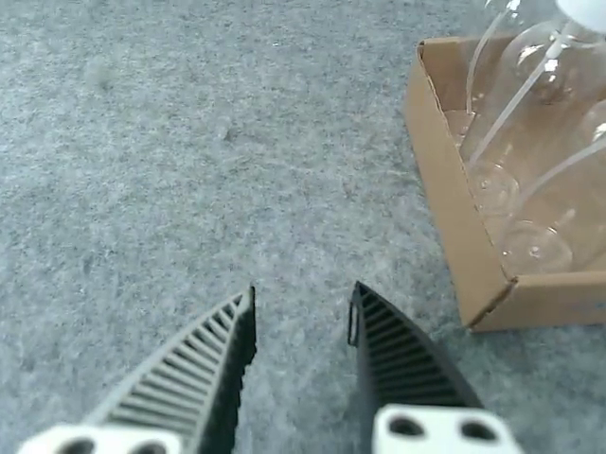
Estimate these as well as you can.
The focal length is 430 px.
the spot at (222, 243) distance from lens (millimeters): 234
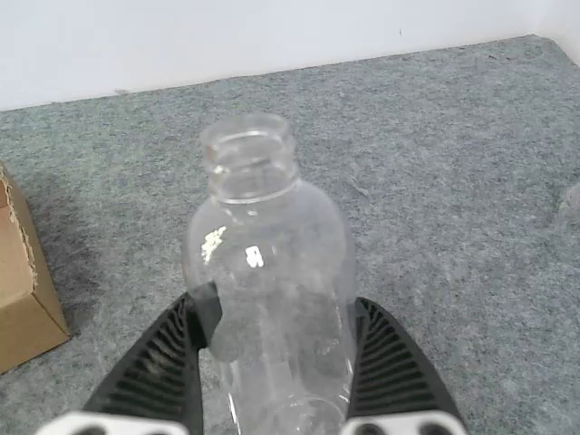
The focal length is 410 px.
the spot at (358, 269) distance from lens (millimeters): 294
